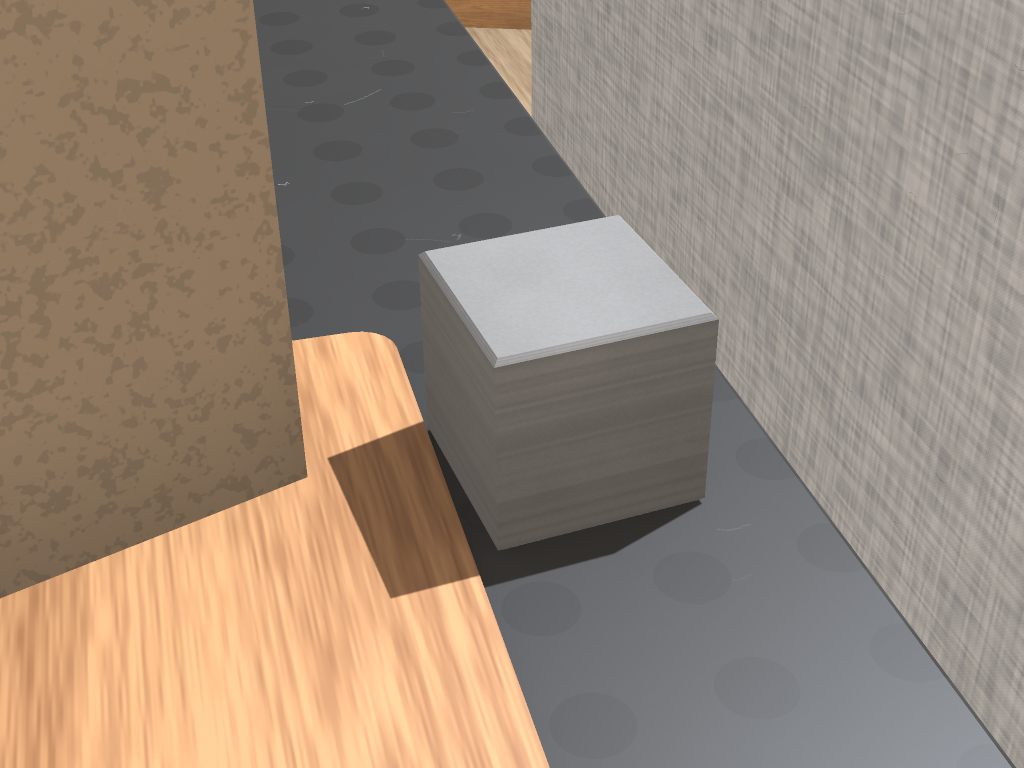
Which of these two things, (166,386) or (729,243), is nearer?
(166,386)

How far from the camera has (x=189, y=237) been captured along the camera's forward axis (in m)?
0.25

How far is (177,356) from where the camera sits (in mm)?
264

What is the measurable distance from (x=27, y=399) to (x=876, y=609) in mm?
157

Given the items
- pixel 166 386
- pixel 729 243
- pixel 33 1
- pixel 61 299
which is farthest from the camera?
pixel 729 243

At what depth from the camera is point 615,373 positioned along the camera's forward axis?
266 mm

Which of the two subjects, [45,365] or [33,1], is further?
[45,365]

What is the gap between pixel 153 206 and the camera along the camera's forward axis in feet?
0.81

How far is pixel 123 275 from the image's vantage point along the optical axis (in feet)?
0.82

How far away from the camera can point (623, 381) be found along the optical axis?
0.877 feet

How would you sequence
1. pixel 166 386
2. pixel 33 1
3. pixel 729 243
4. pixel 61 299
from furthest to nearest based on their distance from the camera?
pixel 729 243 → pixel 166 386 → pixel 61 299 → pixel 33 1

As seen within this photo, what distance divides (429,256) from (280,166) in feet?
0.50

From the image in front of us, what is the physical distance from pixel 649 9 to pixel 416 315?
2.232 ft

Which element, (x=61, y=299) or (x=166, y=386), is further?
(x=166, y=386)

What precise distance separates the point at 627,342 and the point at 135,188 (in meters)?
0.09

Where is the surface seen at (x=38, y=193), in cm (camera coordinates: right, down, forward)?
(-7.7, -3.1, 23.4)

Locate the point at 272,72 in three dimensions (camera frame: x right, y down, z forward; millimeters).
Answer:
(-81, -105, 486)

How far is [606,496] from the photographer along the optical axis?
0.28m

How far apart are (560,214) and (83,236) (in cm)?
17.9

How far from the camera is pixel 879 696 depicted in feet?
0.81

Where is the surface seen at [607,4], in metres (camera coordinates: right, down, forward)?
(0.070, -0.280, 1.062)

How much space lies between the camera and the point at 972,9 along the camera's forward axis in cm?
61.2

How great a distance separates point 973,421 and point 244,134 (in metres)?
0.49
